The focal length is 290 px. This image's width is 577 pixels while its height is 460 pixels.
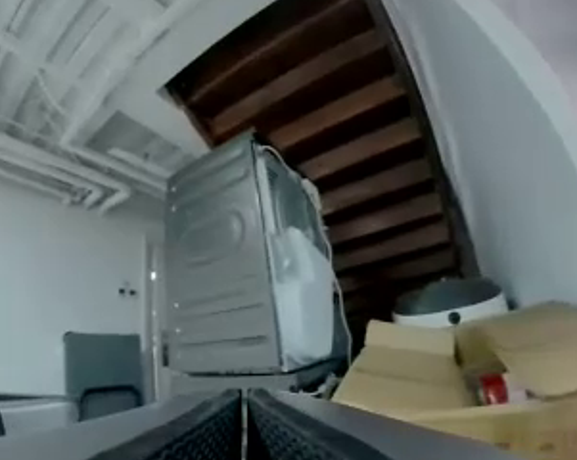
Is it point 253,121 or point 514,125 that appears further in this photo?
point 253,121

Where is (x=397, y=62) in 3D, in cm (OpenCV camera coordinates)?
(58.5, -87.7, 138.8)

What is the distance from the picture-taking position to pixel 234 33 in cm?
152.5

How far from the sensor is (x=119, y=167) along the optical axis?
183.2cm

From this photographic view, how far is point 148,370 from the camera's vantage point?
84.15 inches

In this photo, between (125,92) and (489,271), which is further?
(489,271)

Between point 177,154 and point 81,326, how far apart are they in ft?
5.318

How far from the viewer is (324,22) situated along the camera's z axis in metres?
1.313

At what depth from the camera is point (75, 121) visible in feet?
4.605

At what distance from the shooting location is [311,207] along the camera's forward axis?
1268mm

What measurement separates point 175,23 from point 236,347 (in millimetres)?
1423

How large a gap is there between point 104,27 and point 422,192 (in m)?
2.186

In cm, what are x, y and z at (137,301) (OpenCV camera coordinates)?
(-133.7, 63.7, 230.8)

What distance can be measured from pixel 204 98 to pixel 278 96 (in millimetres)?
460

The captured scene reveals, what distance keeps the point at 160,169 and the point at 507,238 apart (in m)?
2.179

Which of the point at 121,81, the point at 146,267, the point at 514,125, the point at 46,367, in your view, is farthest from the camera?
the point at 146,267

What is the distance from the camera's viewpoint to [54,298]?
1.685 m

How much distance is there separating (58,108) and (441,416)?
2338 mm

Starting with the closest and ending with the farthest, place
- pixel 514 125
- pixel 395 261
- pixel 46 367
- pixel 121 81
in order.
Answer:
pixel 514 125 → pixel 121 81 → pixel 46 367 → pixel 395 261

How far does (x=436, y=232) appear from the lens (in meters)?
2.048

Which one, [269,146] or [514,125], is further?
[269,146]

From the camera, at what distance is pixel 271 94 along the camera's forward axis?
1601 millimetres

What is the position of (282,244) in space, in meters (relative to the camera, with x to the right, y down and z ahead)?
(-0.018, 0.047, 0.944)
